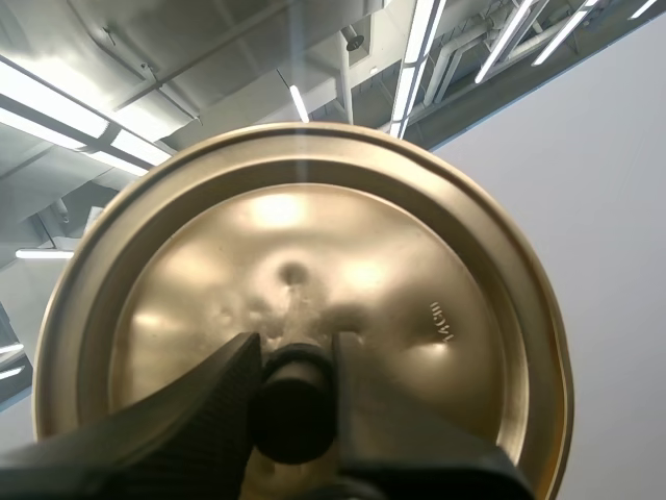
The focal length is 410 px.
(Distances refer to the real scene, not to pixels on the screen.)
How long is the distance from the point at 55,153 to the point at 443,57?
2.916 metres

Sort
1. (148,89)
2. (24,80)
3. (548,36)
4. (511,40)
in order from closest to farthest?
(24,80), (148,89), (511,40), (548,36)

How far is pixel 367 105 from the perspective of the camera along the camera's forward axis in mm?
3818

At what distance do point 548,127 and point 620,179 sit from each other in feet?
0.319

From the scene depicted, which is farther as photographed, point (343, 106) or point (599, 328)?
point (343, 106)

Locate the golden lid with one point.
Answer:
(416, 302)

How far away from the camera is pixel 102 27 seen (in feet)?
6.258

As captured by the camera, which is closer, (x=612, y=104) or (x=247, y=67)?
(x=612, y=104)

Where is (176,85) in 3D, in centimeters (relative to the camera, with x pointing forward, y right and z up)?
(237.9, -97.1, 96.5)

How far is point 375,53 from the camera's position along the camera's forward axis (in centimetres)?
311.6

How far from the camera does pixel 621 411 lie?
1.335 feet

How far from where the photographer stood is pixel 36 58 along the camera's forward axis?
192.6cm

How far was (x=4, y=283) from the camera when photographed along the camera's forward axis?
3180 mm

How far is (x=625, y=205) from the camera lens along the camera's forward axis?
1.451ft

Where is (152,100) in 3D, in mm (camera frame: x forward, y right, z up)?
(2391, -1119, 884)

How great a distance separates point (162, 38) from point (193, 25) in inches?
6.64

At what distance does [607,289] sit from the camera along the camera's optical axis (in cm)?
43.3

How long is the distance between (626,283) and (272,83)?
2780 mm
